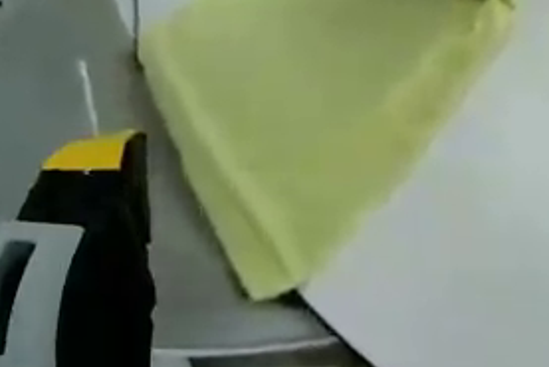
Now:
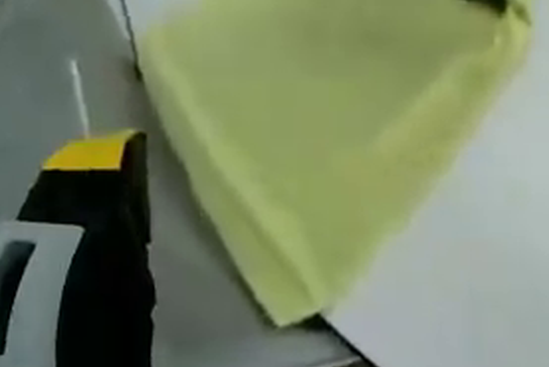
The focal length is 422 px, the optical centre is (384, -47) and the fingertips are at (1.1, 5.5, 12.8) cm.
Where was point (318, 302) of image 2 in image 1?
[295, 277]
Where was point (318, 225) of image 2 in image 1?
[300, 204]
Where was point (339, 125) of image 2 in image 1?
[326, 109]
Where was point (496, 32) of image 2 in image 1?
[478, 16]
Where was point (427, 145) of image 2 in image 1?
[408, 126]
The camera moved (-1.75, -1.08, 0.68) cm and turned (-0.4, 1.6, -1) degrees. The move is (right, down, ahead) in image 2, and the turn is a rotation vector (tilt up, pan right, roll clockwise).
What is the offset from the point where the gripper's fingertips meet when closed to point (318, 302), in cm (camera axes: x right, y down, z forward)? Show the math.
Match in image 1: (295, 277)
Lens distortion: too large to triangulate
Depth ≈ 14.9 cm
Right of the camera ≈ -3.2 cm
Down from the camera ≈ 16.8 cm
From the fingertips = (right, down, depth) - fingertips = (-3.2, 16.8, 14.9) - (1.1, 5.5, 12.8) = (-4.3, 11.3, 2.1) cm
Between the fingers? no
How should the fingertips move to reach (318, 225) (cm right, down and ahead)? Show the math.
Match in image 1: (300, 204)
Lens distortion: large, but it has little effect on this depth
With the camera's turn undone = (300, 204) rotated by (0.4, -1.6, 1) degrees = (284, 200)
Shift in x = 284 - 318 = -34 px
Pixels from centre = 284 - 384 = -100 px
Depth = (focal length * move right - pixels from centre * move ahead) / shift = (422 * (-1.75) - (-100) * 0.68) / (-34) = (-738.5 - (-68)) / (-34) = -670.5 / (-34) = 19.7 cm
Right of the camera ≈ -3.7 cm
Down from the camera ≈ 15.1 cm
From the fingertips = (right, down, depth) - fingertips = (-3.7, 15.1, 19.7) - (1.1, 5.5, 12.8) = (-4.8, 9.6, 6.9) cm
Between the fingers? no
